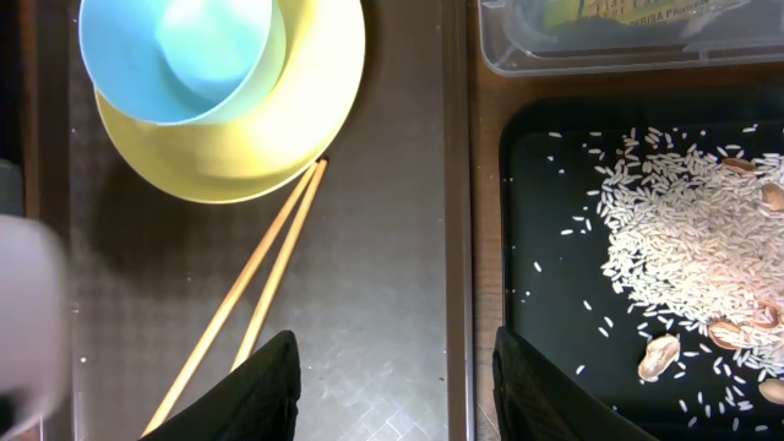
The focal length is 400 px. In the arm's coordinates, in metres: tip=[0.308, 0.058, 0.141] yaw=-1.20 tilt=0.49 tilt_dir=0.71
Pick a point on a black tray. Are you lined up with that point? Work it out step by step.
Black tray: at (553, 305)
Where the gripper would land: (432, 284)
Offset right in the image ≈ 0.070 m
Offset up in the image ≈ -0.011 m
Image right, in the arm's axes = (cos(yaw), sin(yaw)) = (cos(-1.20), sin(-1.20)) = (0.362, -0.932)
Image up, in the arm's axes = (-sin(yaw), cos(yaw)) = (0.932, 0.362)
Move = offset right * image right + offset up * image up = 0.070 * (0.362, -0.932) + (-0.011) * (0.932, 0.362) = (0.015, -0.069) m
New position = tip + move = (0.308, 0.058) + (0.015, -0.069) = (0.323, -0.011) m
Distance to move = sqrt(0.015^2 + (-0.069)^2) = 0.071 m
Lined up (within 0.02 m)? 0.071 >= 0.02, so no
